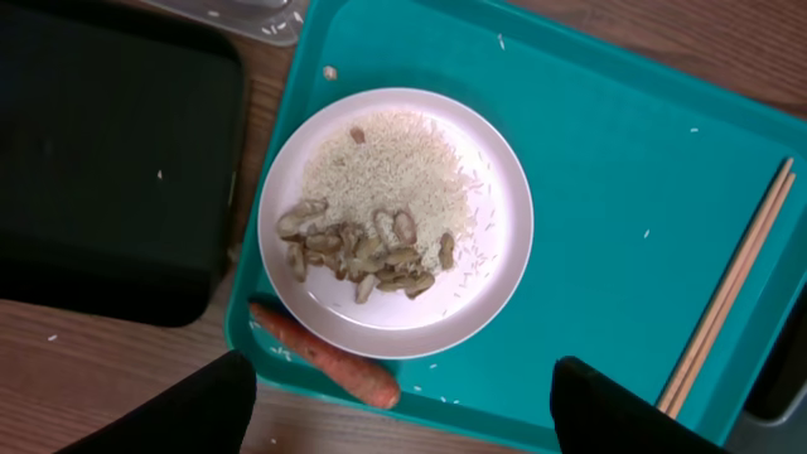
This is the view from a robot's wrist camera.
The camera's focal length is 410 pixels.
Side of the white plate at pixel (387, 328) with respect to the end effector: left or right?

Left, judging by the image.

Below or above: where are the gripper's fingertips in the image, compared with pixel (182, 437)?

The gripper's fingertips appear above pixel (182, 437) in the image.

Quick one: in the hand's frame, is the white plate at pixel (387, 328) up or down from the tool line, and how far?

Move 13cm down.

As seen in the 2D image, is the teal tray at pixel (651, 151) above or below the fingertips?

The teal tray at pixel (651, 151) appears above the fingertips in the 2D image.

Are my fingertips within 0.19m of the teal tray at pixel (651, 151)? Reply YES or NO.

NO

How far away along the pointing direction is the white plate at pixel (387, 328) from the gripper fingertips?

17cm more.

